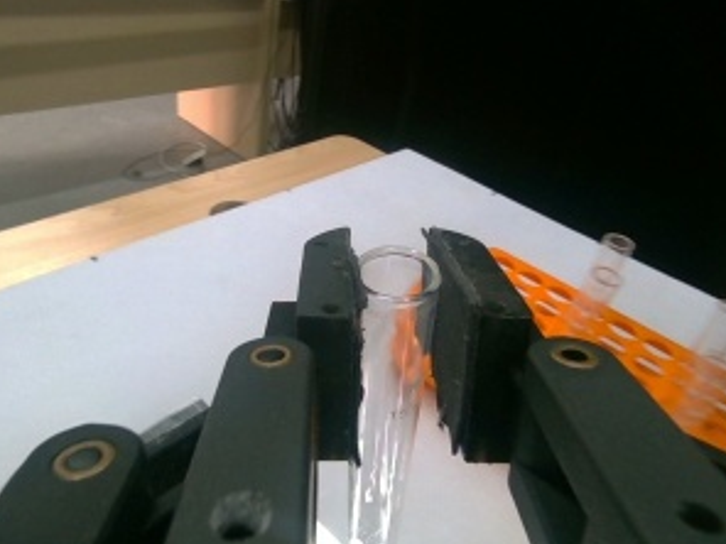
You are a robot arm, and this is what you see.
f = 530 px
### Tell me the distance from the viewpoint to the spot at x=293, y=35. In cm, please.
171.7 centimetres.

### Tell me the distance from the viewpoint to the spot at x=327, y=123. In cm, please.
148.5 centimetres.

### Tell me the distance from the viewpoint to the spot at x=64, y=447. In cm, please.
6.0 centimetres.

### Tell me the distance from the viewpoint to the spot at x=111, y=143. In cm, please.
190.8 centimetres.

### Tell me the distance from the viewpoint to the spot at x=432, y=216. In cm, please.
53.0 centimetres.

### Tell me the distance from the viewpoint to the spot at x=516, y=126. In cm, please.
120.1 centimetres.

